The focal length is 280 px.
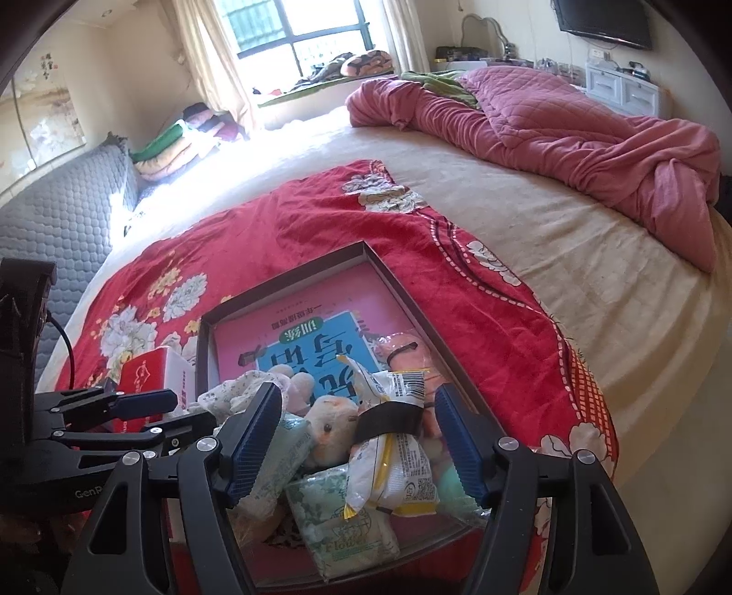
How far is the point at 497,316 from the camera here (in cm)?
24.8

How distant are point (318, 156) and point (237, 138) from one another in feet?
5.89

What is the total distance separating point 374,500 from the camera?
0.12m

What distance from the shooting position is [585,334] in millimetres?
213

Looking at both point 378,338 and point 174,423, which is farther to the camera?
point 378,338

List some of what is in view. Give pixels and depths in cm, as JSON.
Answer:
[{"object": "banded snack packet", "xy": [393, 439], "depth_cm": 14.4}, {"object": "green tissue pack", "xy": [347, 536], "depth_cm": 13.1}, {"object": "small plush toy", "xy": [330, 430], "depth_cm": 17.6}]

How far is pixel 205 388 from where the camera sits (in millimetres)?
254

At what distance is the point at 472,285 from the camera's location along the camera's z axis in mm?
279

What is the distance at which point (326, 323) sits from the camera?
11.69 inches

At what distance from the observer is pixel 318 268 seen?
33.3 cm

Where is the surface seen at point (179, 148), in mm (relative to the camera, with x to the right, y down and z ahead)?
(-1187, -1078, 1328)

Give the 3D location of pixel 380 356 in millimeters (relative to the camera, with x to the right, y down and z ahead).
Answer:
(18, 39, 256)

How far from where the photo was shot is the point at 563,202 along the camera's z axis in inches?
13.86

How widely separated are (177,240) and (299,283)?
46.1cm

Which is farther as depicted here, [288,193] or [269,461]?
[288,193]

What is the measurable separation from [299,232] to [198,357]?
25.3cm

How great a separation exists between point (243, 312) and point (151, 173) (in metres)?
1.86

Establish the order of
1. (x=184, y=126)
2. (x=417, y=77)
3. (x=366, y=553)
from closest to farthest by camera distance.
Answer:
(x=366, y=553) < (x=417, y=77) < (x=184, y=126)
